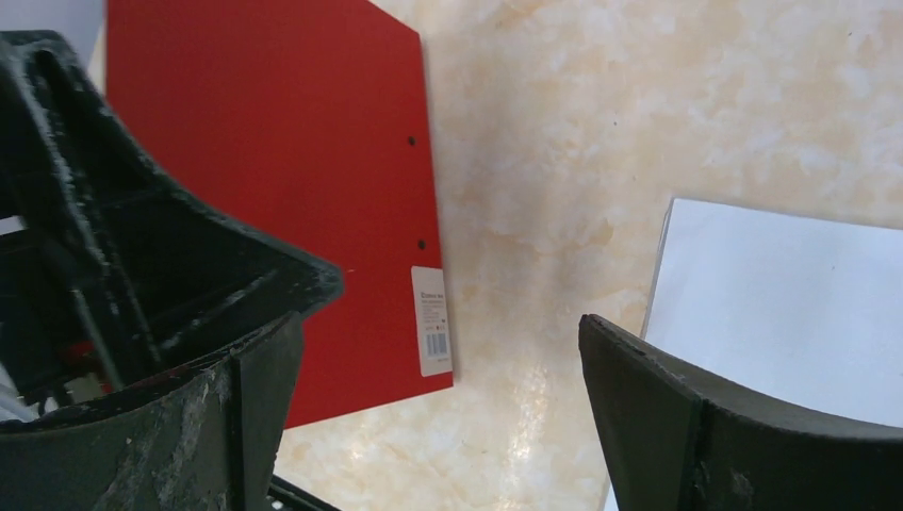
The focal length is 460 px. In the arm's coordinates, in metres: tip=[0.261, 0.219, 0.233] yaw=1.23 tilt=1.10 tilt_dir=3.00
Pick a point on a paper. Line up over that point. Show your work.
Paper: at (775, 309)
Going straight down, the gripper lands at: (547, 338)
Error right in the picture ≈ 0.150 m
Error up in the picture ≈ 0.018 m
Picture right, in the arm's axes = (cos(yaw), sin(yaw)) = (cos(1.23), sin(1.23)) = (0.334, 0.942)
Picture up, in the arm's axes = (-sin(yaw), cos(yaw)) = (-0.942, 0.334)
Move = error right × picture right + error up × picture up = 0.150 × (0.334, 0.942) + 0.018 × (-0.942, 0.334) = (0.033, 0.147) m
Target = tip + move = (0.261, 0.219) + (0.033, 0.147) = (0.294, 0.366) m
Length of the move = √(0.033² + 0.147²) = 0.151 m
Already lined up (within 0.02 m)? 0.151 ≥ 0.02, so no
